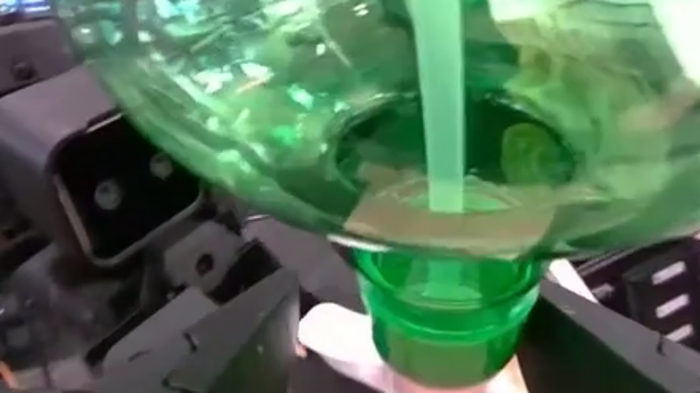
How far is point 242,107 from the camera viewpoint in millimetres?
68

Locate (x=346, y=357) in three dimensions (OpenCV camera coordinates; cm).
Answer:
(-0.1, 4.3, 13.6)

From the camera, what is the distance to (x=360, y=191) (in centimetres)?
6.8

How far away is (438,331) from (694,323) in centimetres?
69.4

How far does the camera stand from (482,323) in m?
0.091

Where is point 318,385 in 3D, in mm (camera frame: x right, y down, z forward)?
(-8, 50, 134)

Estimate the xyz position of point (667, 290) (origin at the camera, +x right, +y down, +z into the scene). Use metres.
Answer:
(0.387, 0.115, 0.619)

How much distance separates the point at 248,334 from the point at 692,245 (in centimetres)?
70.6

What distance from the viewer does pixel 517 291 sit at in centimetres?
8.8

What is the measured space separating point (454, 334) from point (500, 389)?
1.57 inches

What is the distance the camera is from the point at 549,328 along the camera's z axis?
0.088 m

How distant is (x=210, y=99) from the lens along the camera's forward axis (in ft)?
0.223

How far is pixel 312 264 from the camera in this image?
170mm

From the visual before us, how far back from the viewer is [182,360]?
6.6 cm

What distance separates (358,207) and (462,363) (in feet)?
0.157

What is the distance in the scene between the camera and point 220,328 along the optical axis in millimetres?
76
